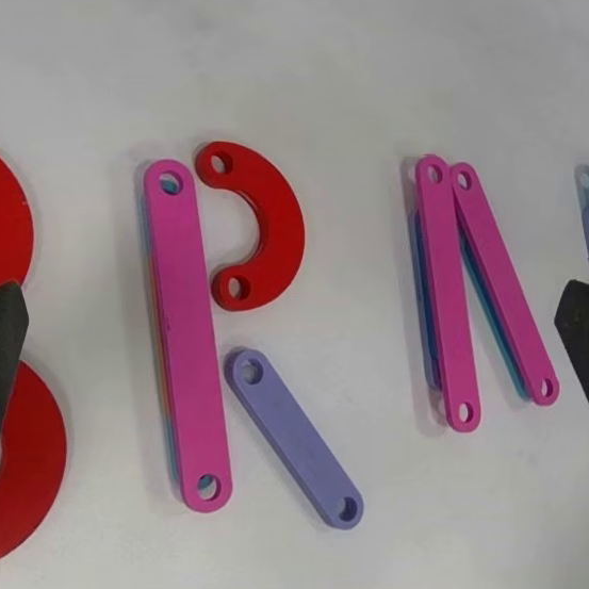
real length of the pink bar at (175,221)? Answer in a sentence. The span of the pink bar at (175,221) along its longest direction is 5.2in.
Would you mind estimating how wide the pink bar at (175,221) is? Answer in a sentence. For the pink bar at (175,221), the width is 0.8in.
